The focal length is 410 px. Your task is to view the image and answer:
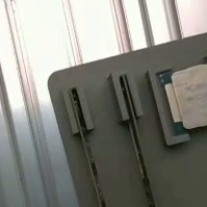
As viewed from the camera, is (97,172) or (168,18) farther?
(168,18)

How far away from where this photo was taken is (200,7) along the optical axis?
1.091 ft

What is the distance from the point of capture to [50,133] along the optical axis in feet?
1.023

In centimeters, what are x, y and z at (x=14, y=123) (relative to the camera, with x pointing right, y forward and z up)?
(-6.9, 31.2, -1.5)

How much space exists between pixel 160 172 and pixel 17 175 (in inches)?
4.29

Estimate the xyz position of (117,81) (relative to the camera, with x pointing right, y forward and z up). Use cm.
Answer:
(0.9, 29.1, 1.4)

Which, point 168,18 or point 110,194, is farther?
point 168,18

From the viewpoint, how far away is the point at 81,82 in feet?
1.023

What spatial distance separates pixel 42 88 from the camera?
316mm

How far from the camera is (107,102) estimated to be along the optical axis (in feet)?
1.018

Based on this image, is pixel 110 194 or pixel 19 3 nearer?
pixel 110 194

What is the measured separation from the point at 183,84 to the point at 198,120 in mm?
28

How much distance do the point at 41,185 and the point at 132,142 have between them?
0.253 feet

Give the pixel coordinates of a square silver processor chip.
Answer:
[203, 98]

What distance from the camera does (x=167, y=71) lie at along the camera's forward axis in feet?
1.005

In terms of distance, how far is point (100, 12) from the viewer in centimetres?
32.8

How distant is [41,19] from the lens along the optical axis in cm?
32.3

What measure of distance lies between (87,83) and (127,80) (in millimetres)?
35
